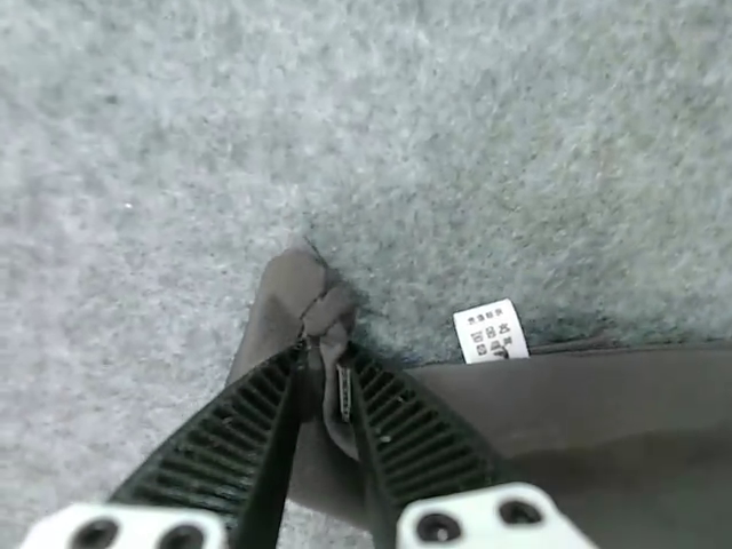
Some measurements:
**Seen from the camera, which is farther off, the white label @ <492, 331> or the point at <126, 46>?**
The white label @ <492, 331>, it's more distant.

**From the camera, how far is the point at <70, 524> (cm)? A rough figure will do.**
Approximately 7 cm.

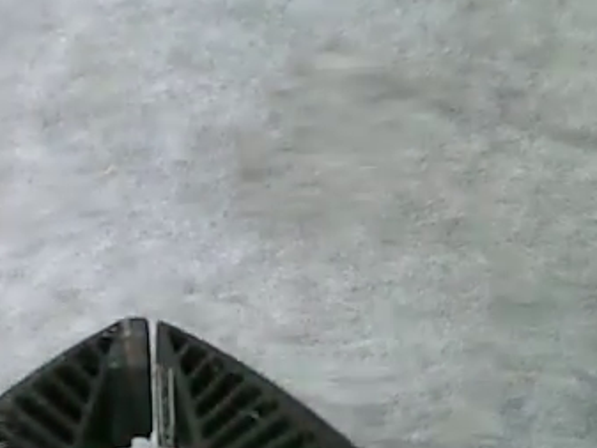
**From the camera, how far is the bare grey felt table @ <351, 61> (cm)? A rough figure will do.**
Approximately 15 cm.

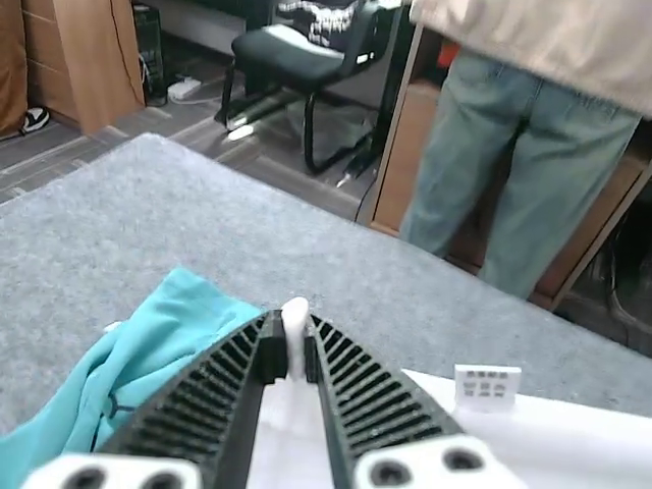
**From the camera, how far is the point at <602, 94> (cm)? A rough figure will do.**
Approximately 70 cm.

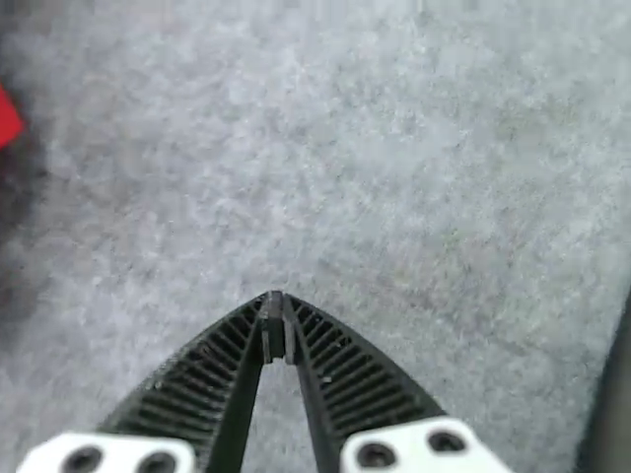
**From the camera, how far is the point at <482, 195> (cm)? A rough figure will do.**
Approximately 16 cm.

